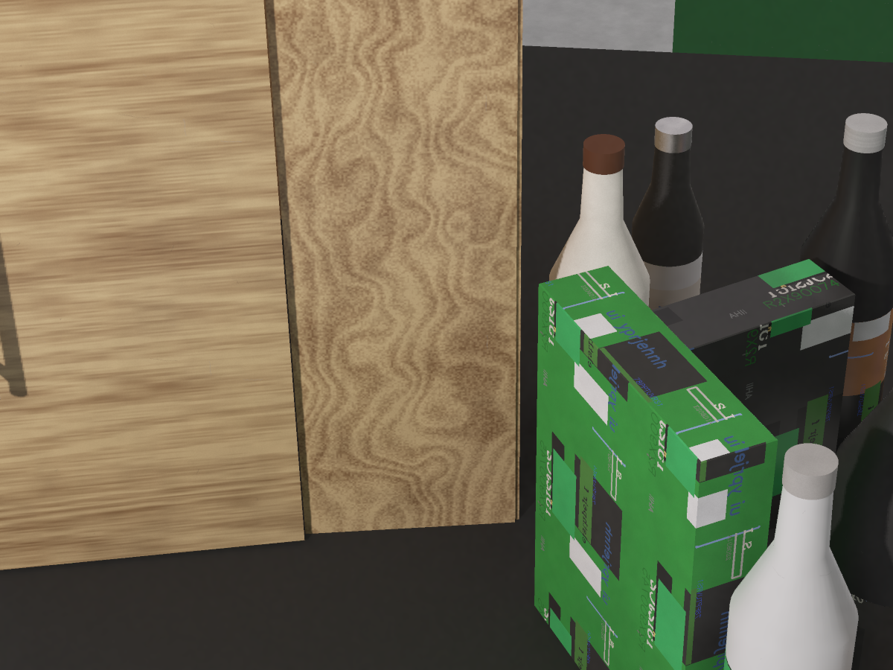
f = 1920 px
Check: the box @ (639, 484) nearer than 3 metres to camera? Yep.
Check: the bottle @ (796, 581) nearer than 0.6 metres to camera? Nope.
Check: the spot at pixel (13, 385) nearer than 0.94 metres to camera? Nope.
